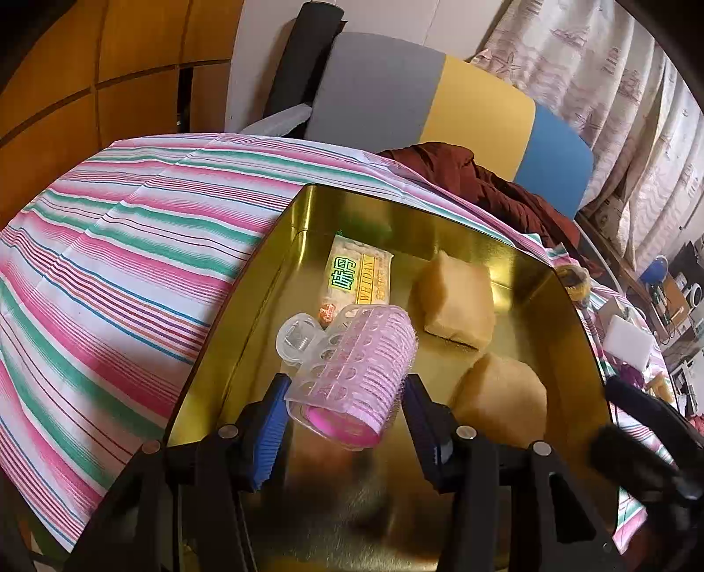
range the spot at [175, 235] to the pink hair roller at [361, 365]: 0.22 m
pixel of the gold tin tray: [308, 210]
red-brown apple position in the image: not in the image
